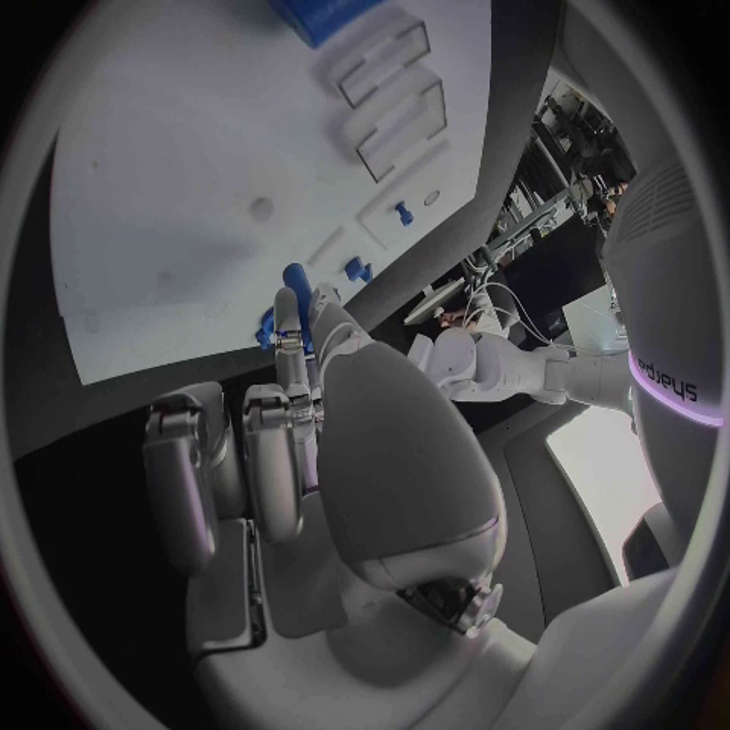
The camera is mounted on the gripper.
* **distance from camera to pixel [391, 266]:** 368 millimeters
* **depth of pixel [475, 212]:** 326 millimeters
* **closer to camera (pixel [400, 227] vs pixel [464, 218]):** pixel [400, 227]
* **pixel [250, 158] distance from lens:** 79 millimeters
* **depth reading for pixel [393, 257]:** 321 millimeters
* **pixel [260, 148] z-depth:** 79 millimeters
